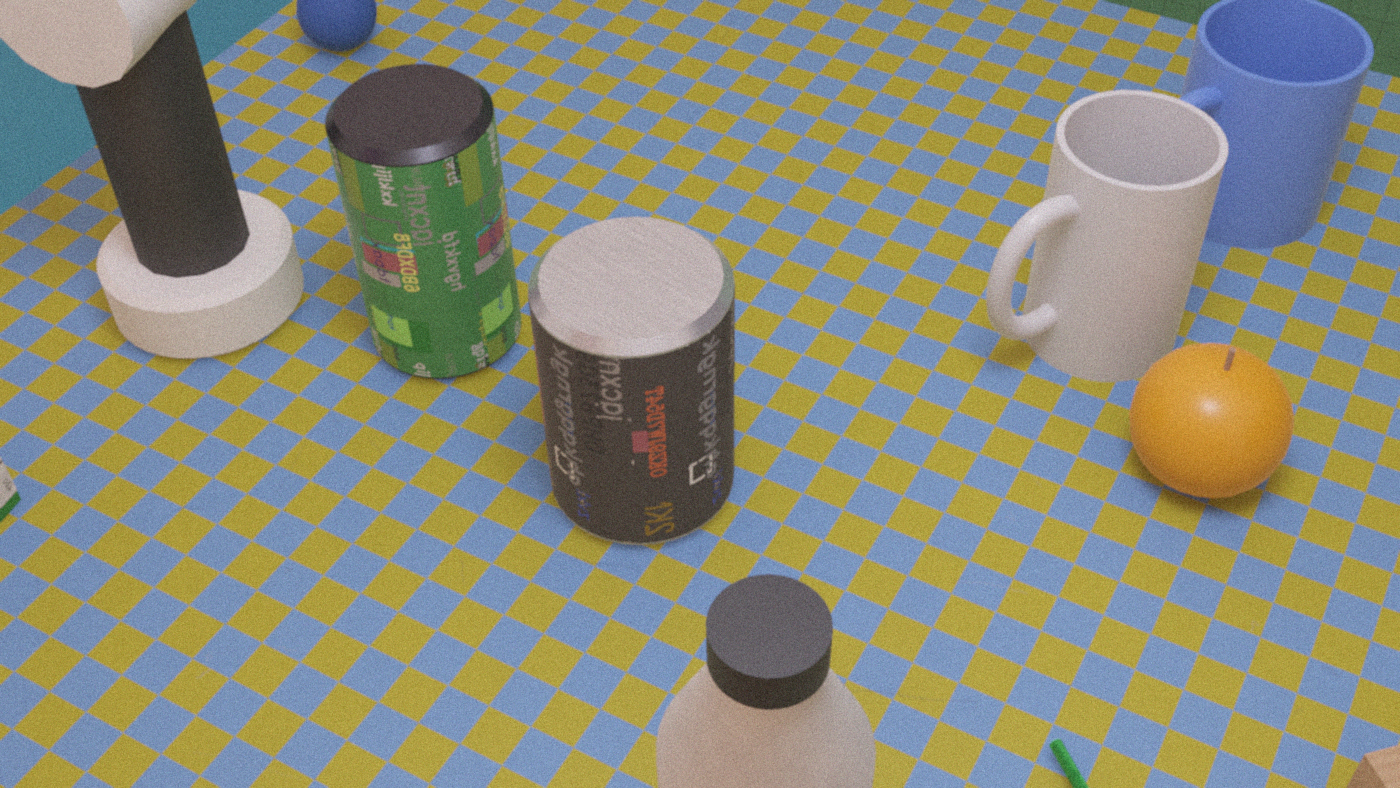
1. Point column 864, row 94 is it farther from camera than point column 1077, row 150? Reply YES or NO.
YES.
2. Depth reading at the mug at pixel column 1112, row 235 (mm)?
613
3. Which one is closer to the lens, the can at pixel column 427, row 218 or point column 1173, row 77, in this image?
can at pixel column 427, row 218
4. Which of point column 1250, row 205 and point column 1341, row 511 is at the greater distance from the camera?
point column 1250, row 205
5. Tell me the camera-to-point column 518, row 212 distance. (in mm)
754
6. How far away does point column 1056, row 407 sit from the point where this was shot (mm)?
658
